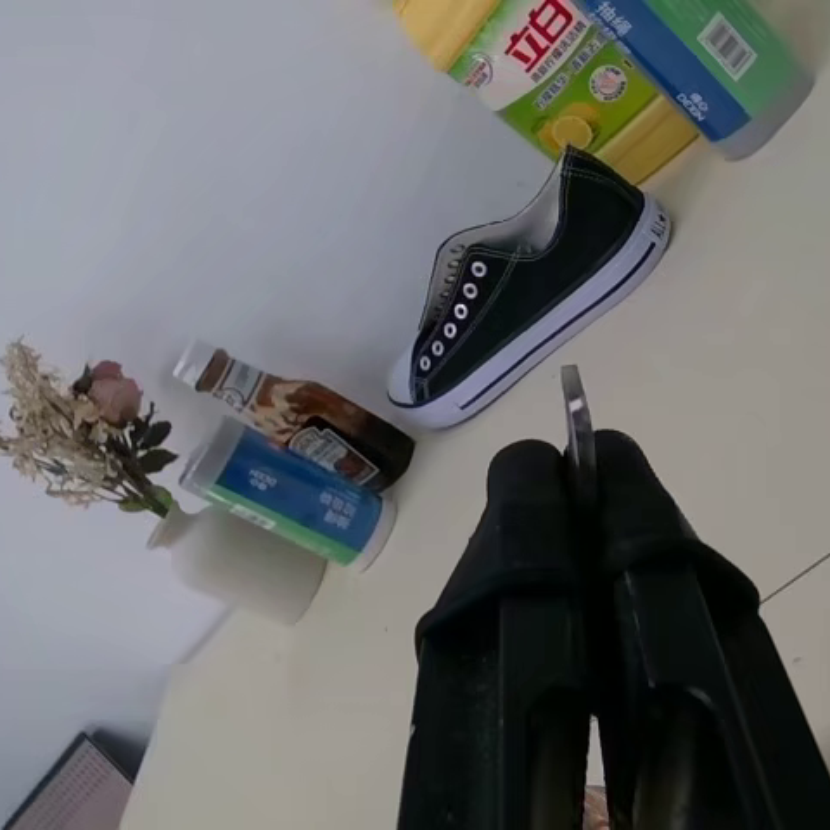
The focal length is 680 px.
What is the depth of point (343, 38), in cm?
47.6
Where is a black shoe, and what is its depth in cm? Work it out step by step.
Location: (529, 286)
Edges: (465, 230), (559, 348)
Size in the image = √((559 - 465)² + (348 - 230)²) = 151 px
Actual size ≈ 10.0 cm
Distance = focal length × actual size / size in the image = 680 × 10.0 / 151 = 45.0 cm
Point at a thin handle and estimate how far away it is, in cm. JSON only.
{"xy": [573, 414], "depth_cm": 8.6}
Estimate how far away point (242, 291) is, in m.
0.578
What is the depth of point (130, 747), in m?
0.945
